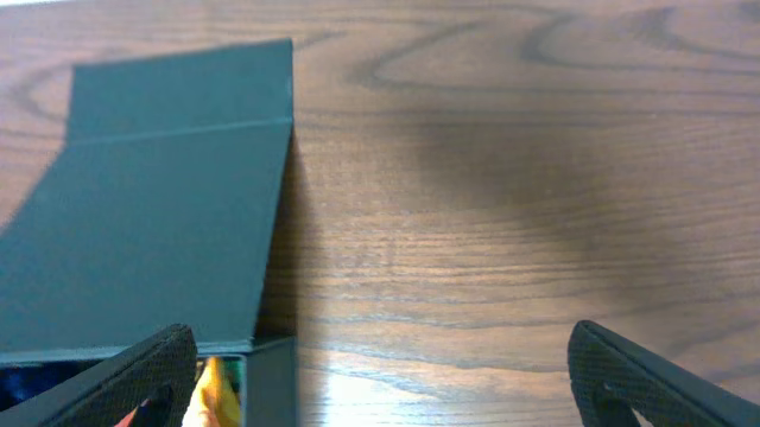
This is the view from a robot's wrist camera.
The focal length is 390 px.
### In the left-right direction, how far is the lid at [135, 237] from the fingers?
Options: left by 15.5 cm | right by 15.5 cm
left by 15.5 cm

### what is distance of the lid to the camera
Options: 128.8 cm | 24.5 cm | 42.6 cm | 74.1 cm
24.5 cm

